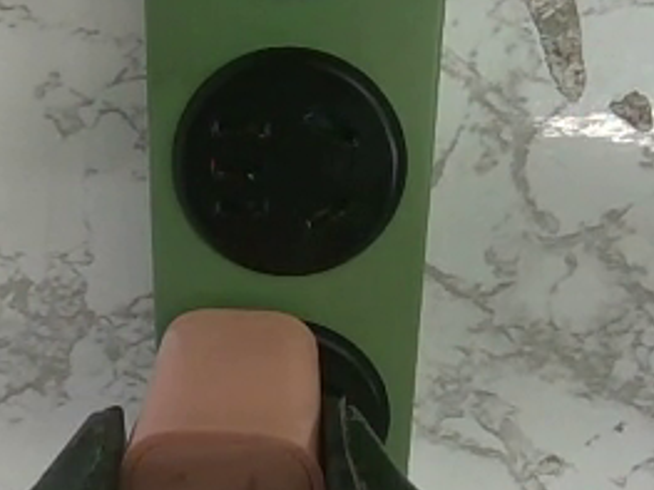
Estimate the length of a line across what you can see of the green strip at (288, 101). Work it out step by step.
Real span ≈ 4.4 cm
Endpoints: (150, 101), (433, 101)
Apparent span = 433 - 150 = 283 px
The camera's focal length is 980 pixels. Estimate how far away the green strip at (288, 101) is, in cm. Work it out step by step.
Depth = focal length × real span / apparent span = 980 × 4.4 / 283 = 15.2 cm
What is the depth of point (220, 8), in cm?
14.7
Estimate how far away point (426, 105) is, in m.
0.150
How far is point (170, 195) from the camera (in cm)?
16.0
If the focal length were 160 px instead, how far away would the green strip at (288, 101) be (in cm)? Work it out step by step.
Depth = focal length × real span / apparent span = 160 × 4.4 / 283 = 2.5 cm
